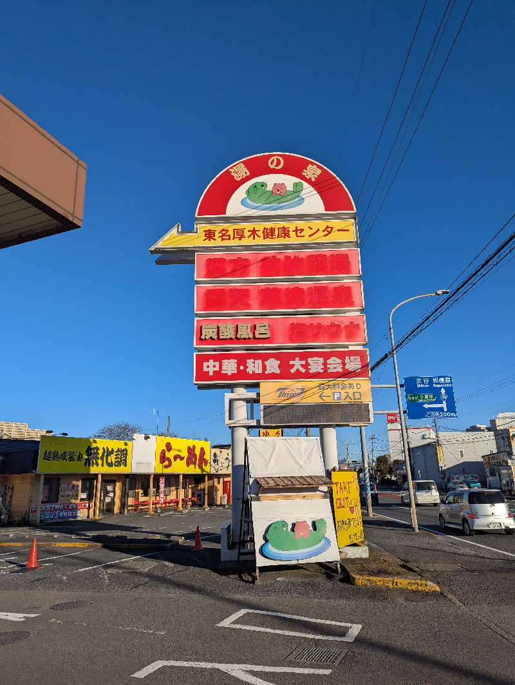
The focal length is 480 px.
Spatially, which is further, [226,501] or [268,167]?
[226,501]

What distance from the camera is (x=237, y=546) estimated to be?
13469mm

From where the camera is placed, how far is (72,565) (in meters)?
13.1

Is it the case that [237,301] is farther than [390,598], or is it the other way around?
[237,301]

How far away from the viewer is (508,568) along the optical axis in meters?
11.3

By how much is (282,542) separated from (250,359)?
559 centimetres

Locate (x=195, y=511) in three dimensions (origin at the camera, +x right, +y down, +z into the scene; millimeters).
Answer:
(-4618, 12538, 35312)

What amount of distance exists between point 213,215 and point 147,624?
12162 millimetres

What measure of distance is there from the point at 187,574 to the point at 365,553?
4.76 meters

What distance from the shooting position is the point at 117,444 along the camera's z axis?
31.2m

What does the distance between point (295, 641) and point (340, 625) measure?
103 centimetres

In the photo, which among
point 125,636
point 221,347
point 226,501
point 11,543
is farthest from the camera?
point 226,501

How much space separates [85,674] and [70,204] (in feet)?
18.7

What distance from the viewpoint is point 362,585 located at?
32.6 ft

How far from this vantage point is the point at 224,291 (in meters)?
15.3

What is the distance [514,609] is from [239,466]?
780cm

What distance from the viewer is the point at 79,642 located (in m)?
6.60

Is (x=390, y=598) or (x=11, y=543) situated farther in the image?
(x=11, y=543)

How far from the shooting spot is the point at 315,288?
15.4 m

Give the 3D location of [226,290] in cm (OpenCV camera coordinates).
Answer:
(-99, -168, 1530)

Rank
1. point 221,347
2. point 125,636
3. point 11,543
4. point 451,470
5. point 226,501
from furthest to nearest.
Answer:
point 451,470
point 226,501
point 11,543
point 221,347
point 125,636

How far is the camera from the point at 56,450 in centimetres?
2702

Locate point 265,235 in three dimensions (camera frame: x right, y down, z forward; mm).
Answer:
(267, -3545, 15758)
